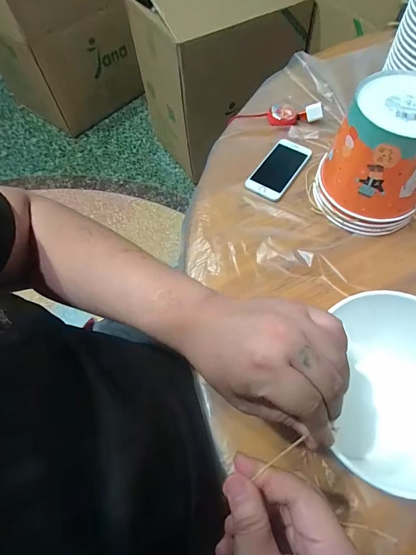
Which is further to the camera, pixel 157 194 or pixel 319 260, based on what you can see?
pixel 157 194

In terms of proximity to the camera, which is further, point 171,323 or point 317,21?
point 317,21

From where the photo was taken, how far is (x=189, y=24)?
1191mm

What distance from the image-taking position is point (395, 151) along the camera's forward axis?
0.37m

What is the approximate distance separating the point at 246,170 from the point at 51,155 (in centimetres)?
147.4

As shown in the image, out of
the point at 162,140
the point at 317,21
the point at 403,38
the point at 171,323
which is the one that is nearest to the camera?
the point at 171,323

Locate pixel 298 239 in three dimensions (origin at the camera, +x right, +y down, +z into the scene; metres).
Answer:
(0.140, -0.060, 0.500)

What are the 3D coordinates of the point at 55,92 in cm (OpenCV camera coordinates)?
(-72.9, -90.5, 166.1)

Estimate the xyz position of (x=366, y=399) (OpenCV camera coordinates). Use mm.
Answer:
(187, 141, 382)

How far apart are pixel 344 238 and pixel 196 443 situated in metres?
0.35

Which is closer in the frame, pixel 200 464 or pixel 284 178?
pixel 200 464

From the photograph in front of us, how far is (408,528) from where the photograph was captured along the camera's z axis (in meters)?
0.34

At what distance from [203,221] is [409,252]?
1.044ft

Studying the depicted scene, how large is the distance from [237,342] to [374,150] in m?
0.30

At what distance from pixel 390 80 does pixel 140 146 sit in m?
1.50

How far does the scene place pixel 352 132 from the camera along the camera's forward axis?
1.328ft

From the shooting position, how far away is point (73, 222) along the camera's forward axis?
1.191ft

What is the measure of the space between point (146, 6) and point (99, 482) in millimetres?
1325

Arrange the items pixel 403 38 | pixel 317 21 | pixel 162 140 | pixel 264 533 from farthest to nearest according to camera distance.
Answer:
pixel 162 140 → pixel 317 21 → pixel 403 38 → pixel 264 533

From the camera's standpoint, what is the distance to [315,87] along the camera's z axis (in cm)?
65.3

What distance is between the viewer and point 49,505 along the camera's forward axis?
0.33 meters

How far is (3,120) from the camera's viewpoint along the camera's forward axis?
1.80 metres

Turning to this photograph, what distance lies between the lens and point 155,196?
1553 mm
